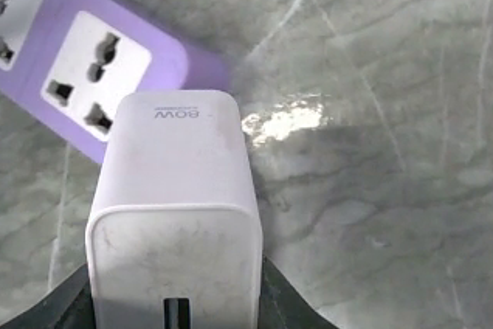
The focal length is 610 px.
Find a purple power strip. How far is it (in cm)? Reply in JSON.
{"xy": [182, 64], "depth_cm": 18.9}
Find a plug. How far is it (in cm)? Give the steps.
Pixel: (175, 235)
Edge pixels: (87, 256), (261, 252)
Span in pixels = √((261 − 87)² + (256 − 252)²) = 174 px
True span ≈ 3.2 cm
Distance from the camera = focal length × true span / span in pixels = 610 × 3.2 / 174 = 11.2 cm
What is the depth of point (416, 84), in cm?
18.9
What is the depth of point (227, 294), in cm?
11.5
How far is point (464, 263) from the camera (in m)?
0.185
